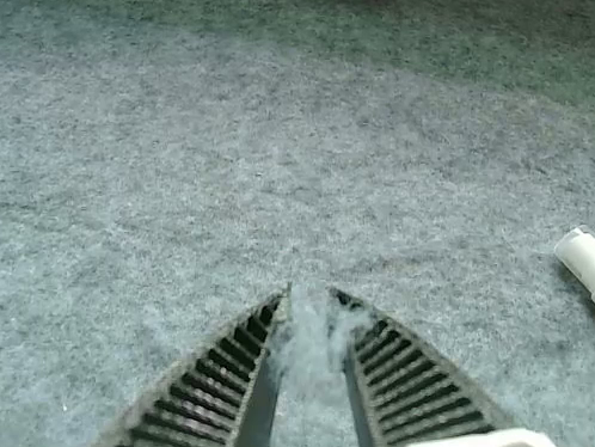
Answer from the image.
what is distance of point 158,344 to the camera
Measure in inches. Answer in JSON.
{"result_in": 8.1}
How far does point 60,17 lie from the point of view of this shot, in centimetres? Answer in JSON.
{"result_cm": 34.5}
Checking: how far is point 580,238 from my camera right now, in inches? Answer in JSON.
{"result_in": 9.7}
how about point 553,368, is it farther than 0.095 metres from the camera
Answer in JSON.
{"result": true}
